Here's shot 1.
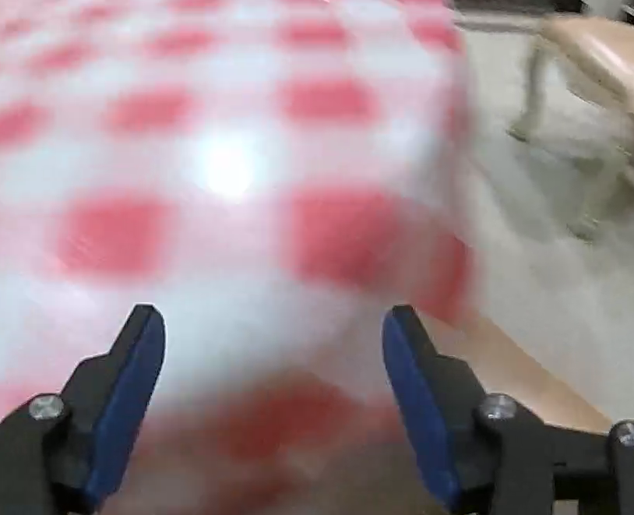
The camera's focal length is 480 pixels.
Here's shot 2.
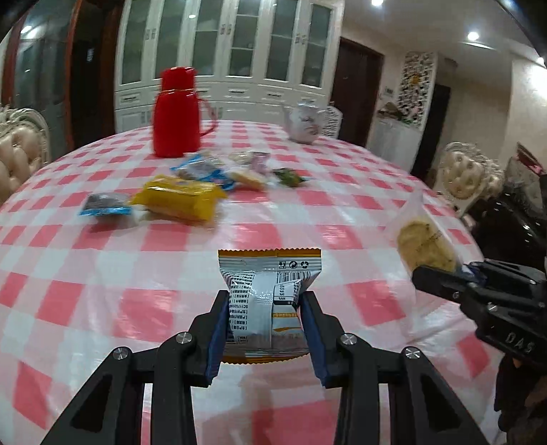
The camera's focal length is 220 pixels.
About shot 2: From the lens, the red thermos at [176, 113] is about 44cm away.
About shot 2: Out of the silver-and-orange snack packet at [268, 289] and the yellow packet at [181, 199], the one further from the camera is the yellow packet.
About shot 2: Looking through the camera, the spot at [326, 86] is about 209cm away.
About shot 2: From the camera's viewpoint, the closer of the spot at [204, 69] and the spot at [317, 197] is the spot at [317, 197].
